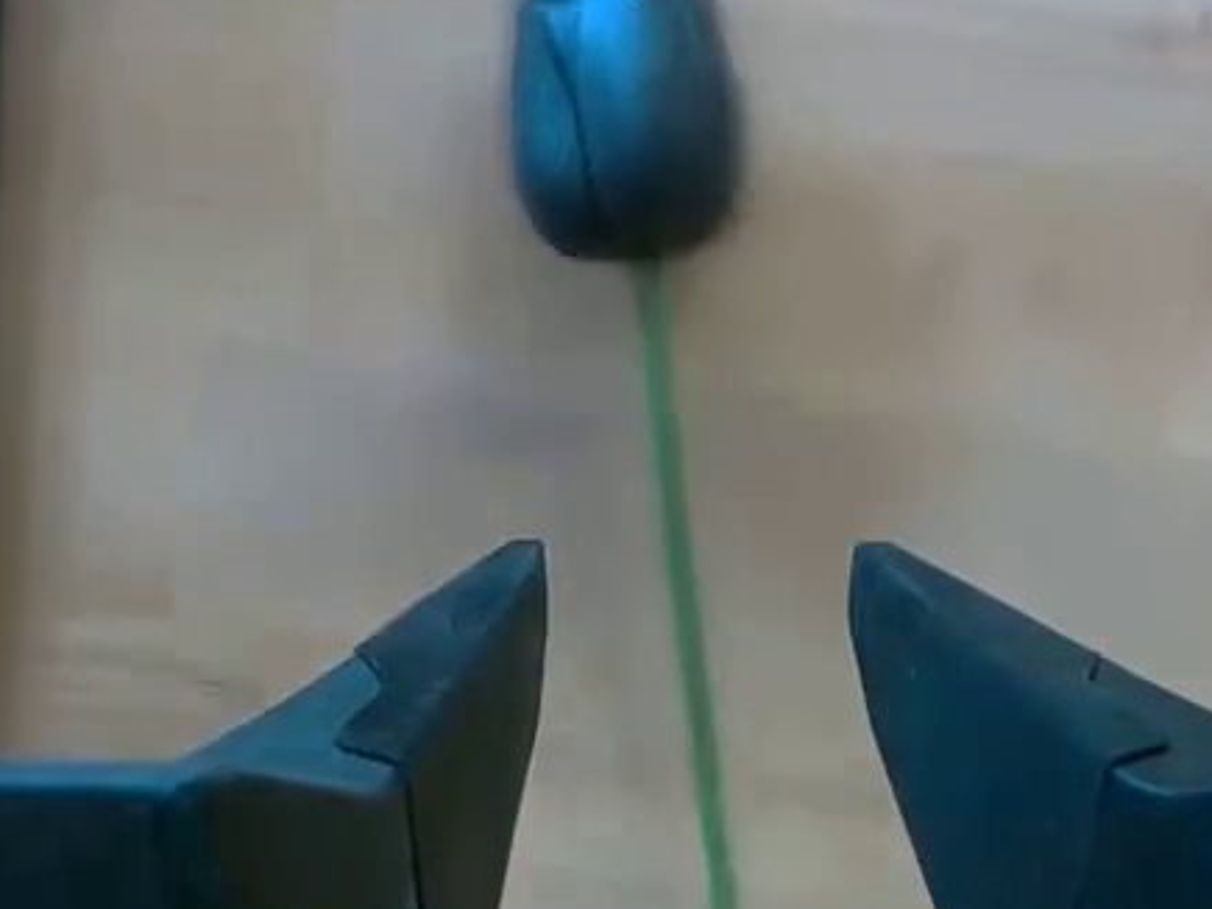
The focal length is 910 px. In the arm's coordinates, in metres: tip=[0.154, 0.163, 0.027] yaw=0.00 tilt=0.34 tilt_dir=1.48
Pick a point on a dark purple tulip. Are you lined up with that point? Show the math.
Dark purple tulip: pixel (622, 101)
Spot straight below the gripper: (675, 536)
Error right in the image ≈ -0.010 m
Error up in the image ≈ 0.070 m
Image right, in the arm's axes = (cos(yaw), sin(yaw)) = (cos(0.00), sin(0.00)) = (1.000, 0.000)
Image up, in the arm's axes = (-sin(yaw), cos(yaw)) = (0.000, 1.000)
Move = error right · image right + error up · image up = -0.010 · (1.000, 0.000) + 0.070 · (0.000, 1.000) = (-0.010, 0.070) m
Target = tip + move = (0.154, 0.163) + (-0.010, 0.070) = (0.144, 0.233) m
Length of the move = √((-0.010)² + 0.070²) = 0.071 m
Lined up (within 0.02 m)? 0.071 ≥ 0.02, so no
